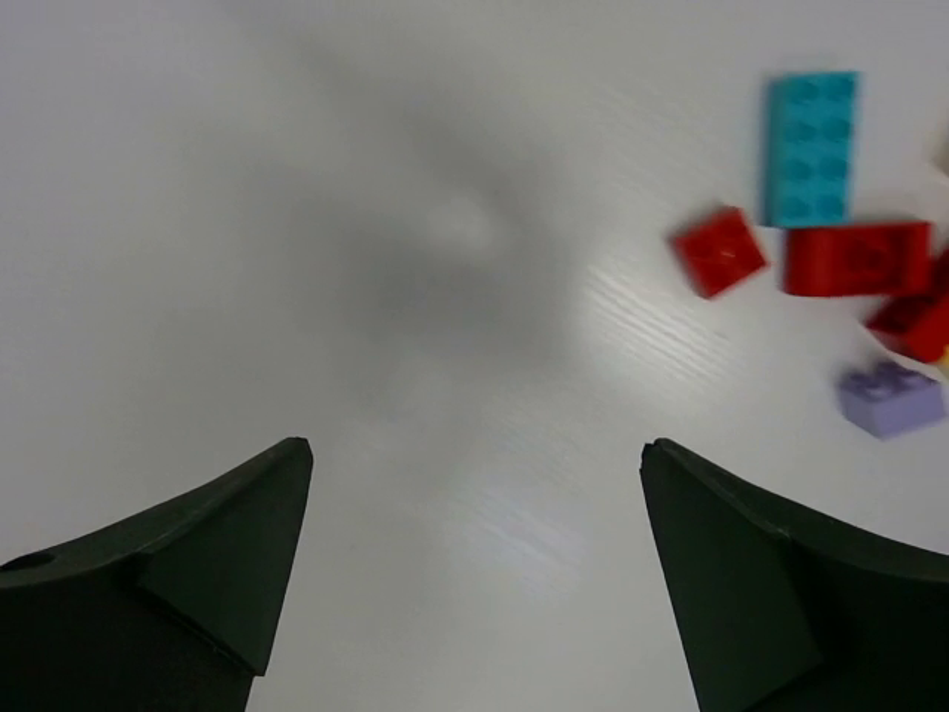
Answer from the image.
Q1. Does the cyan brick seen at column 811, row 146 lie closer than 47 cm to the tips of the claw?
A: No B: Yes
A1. B

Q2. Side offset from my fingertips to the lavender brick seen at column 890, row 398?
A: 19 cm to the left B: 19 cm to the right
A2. B

